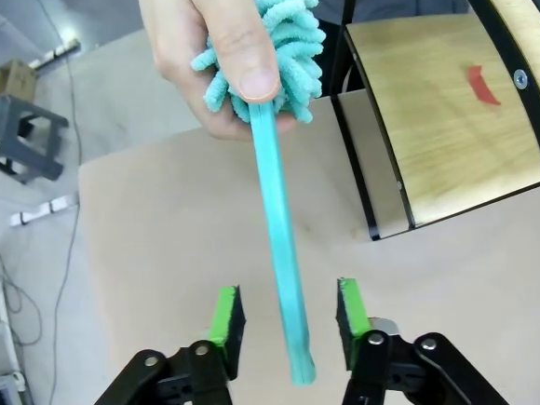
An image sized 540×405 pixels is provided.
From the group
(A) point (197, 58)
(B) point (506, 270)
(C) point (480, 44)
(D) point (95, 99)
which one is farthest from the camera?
(D) point (95, 99)

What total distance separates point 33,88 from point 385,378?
222.0 centimetres

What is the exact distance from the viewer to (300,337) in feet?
0.447

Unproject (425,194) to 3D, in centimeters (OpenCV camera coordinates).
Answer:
(12.7, -0.7, 25.8)

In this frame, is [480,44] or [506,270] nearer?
[480,44]

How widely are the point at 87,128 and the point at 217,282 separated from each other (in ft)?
4.822

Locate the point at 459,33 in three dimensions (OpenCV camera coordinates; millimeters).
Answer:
(196, -173, 280)

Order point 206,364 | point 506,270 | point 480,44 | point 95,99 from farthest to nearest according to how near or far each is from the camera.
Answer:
1. point 95,99
2. point 506,270
3. point 480,44
4. point 206,364

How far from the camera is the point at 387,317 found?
0.395 m

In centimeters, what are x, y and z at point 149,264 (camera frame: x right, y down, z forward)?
(-16.3, 8.4, 43.3)

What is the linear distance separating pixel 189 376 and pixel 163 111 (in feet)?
5.085

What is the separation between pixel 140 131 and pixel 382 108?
1415mm

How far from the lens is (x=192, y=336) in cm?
41.1

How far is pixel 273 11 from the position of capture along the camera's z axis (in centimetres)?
12.6

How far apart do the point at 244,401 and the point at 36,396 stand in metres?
1.635

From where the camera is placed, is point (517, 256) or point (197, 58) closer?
point (197, 58)

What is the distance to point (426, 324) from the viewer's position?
38.8 cm

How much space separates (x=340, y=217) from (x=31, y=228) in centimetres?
163.7

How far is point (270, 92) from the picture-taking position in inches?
4.60

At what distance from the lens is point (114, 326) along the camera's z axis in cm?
42.2

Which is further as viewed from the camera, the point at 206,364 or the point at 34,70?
the point at 34,70

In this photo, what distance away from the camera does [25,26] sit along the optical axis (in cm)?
172.4

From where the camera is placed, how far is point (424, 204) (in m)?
0.257
